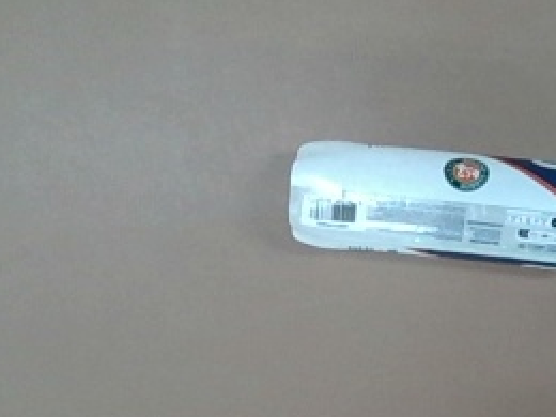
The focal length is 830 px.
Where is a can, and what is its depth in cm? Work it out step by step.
Position in the image: (358, 197)
Endpoints: (443, 255), (452, 152)
Apparent size = √((452 - 443)² + (255 - 152)²) = 103 px
Physical size ≈ 6.9 cm
Depth = focal length · physical size / apparent size = 830 · 6.9 / 103 = 55.6 cm
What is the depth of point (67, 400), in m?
0.656
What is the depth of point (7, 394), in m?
0.658
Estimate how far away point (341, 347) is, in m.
0.639
